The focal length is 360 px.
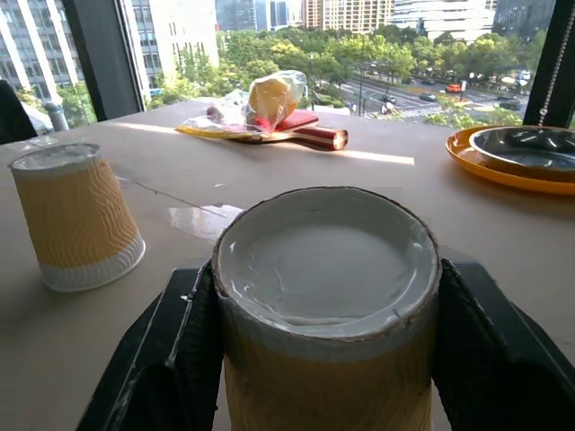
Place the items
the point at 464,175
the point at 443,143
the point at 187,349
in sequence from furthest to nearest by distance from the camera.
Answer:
the point at 443,143 → the point at 464,175 → the point at 187,349

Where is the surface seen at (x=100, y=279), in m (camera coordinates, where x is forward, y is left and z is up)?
(0.248, 0.126, -0.043)

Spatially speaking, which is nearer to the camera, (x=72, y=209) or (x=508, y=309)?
(x=508, y=309)

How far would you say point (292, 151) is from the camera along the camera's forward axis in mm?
500

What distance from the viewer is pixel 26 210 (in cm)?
23.3

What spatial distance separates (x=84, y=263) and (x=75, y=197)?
4.6cm

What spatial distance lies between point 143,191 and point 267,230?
34.2 cm

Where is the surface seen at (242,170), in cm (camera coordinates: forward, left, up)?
(44.3, 5.0, 5.8)

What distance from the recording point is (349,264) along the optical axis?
8.2 cm

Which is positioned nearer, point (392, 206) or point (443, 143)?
point (392, 206)

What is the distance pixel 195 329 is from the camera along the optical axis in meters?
0.069

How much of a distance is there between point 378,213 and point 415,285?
0.024 m

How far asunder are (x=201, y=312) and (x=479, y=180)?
38.3cm

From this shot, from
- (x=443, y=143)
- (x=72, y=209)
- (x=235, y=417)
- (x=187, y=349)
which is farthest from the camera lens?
(x=443, y=143)

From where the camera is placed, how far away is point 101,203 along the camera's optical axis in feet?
0.786

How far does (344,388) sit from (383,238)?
36 millimetres

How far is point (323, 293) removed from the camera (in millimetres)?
76

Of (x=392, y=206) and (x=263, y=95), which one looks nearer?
(x=392, y=206)

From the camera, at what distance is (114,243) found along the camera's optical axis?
0.250 meters

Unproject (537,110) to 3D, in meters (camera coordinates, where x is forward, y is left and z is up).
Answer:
(0.626, -0.448, 0.187)

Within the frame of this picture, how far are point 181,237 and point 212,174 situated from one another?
146 mm

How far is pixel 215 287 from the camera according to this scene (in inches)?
3.08

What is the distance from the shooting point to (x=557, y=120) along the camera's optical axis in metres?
0.593
